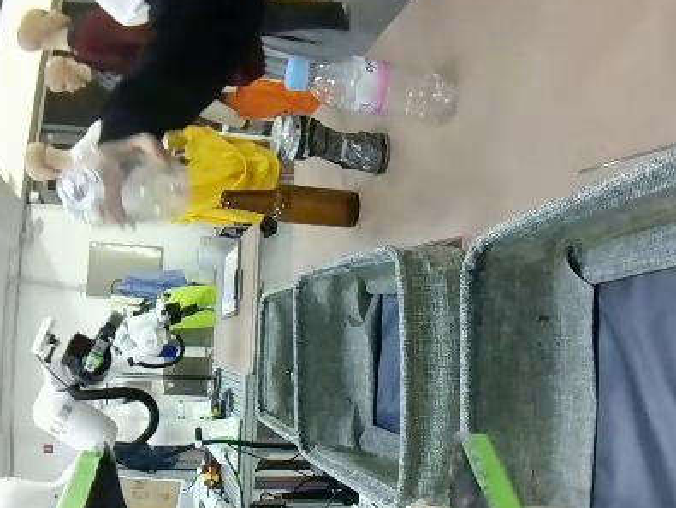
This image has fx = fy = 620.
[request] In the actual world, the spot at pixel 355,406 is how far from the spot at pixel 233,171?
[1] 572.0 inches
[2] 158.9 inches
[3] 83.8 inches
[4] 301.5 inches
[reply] 3
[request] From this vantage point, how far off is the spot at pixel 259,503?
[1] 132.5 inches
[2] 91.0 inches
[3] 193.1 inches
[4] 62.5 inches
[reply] 2
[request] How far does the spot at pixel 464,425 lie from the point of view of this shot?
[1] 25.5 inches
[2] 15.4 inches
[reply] 2
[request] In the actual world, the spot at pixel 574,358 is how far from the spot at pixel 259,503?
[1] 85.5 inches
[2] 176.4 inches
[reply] 1
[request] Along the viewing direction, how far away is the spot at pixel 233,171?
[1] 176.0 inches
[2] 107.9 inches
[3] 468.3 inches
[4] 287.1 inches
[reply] 2
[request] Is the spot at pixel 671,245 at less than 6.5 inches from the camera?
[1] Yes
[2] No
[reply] 2
